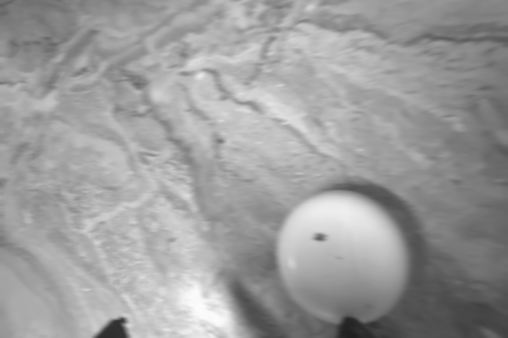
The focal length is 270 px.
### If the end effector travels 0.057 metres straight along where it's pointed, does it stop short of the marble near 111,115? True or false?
True

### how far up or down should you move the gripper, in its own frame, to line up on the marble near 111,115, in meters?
0.044 metres up

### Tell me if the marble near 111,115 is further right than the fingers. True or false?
False

